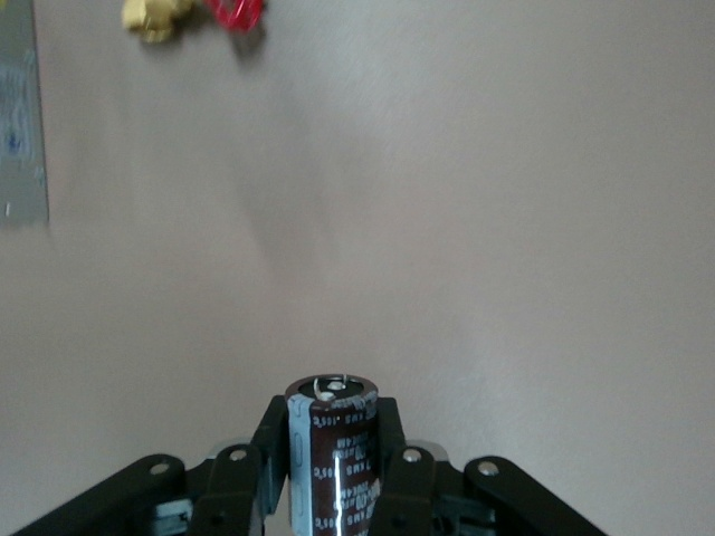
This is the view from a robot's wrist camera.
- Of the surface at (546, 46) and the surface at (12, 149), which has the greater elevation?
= surface at (12, 149)
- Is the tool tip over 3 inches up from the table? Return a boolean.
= true
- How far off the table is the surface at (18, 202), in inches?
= 0.7
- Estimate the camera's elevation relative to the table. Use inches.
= 10.3
